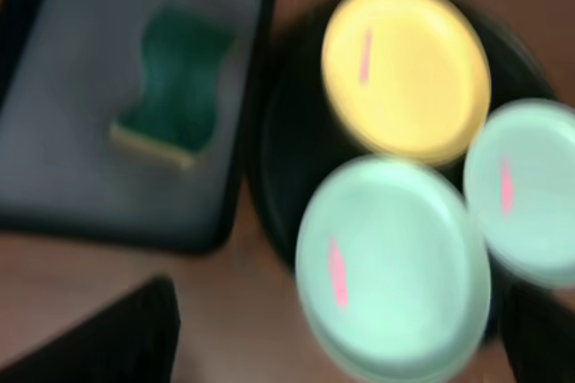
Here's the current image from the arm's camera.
Annotating this image, I draw a line starting at the gripper and ending at the green sponge. Does it head right or left?
left
Is the green sponge in the direction the gripper goes when it moves right in the camera image?
no
Suppose the image is cut in two down the middle and only the left piece is saved. Is the yellow plate seen at (405, 64) in the saved piece?
no
